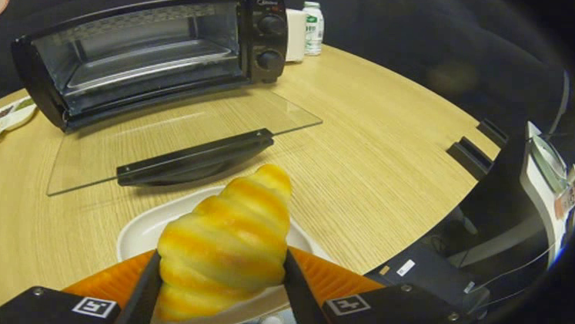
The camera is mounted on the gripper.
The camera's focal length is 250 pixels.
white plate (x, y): (143, 231)
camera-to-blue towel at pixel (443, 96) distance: Can't see any blue towel.
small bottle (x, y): (312, 28)
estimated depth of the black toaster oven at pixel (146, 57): 0.332m.
